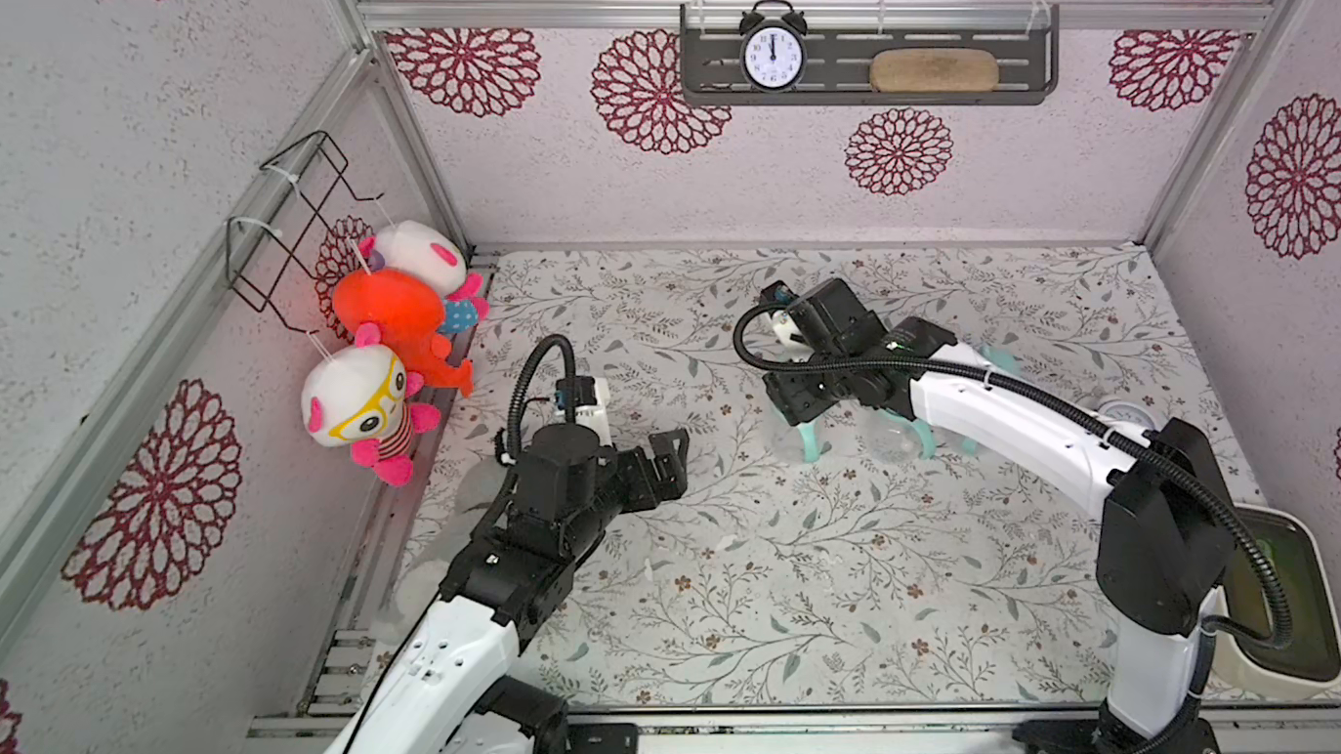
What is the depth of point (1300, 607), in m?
0.80
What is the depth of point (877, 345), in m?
0.64
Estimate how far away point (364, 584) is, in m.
0.90
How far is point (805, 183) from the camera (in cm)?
119.4
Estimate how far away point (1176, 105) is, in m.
1.09
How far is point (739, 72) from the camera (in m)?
0.92
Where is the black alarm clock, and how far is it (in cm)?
(773, 33), 90.9 cm
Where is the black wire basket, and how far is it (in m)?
(266, 242), 0.763 m
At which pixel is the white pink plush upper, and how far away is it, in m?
(425, 248), 0.952 m
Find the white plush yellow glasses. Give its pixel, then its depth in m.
(361, 393), 0.818 m
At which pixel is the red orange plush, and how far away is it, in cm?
(408, 321), 91.3 cm
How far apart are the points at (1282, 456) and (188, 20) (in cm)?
135.5
